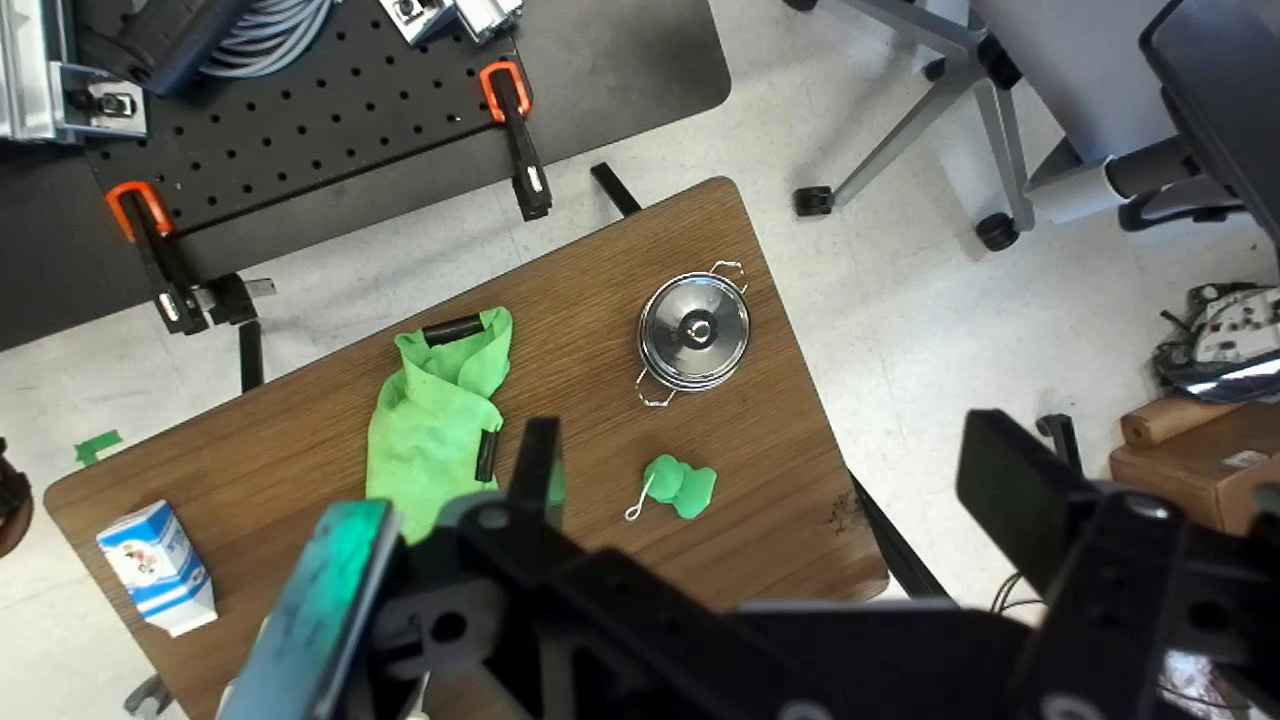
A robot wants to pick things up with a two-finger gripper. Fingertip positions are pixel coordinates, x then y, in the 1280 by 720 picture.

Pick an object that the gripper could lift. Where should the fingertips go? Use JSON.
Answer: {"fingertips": [[662, 510], [687, 450]]}

